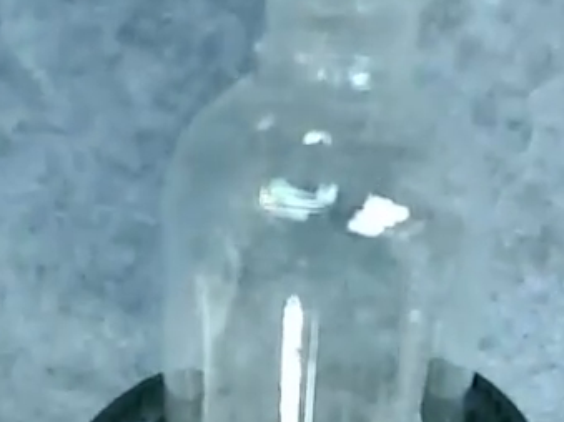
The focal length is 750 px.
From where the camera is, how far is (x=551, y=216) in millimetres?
110

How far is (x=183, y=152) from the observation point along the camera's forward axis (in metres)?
0.11

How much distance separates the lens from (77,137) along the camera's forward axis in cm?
11.5

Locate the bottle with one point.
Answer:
(301, 268)

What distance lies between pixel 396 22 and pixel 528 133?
2.5 cm

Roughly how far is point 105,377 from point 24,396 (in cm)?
1.6

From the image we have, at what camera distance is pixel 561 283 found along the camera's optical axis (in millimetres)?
114

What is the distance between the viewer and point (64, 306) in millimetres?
129

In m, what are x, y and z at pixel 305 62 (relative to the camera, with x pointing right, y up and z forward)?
(0.003, 0.020, 0.102)

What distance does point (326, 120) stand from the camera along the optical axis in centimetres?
10.3

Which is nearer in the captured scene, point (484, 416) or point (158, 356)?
point (484, 416)

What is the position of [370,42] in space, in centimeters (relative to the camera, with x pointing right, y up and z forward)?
(1.2, 2.2, 10.0)

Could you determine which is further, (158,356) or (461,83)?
(158,356)

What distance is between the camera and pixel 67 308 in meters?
0.13

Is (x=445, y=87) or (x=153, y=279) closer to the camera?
(x=445, y=87)

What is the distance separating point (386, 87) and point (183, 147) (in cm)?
3.2

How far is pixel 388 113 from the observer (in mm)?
102

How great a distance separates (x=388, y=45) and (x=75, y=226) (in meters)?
0.06
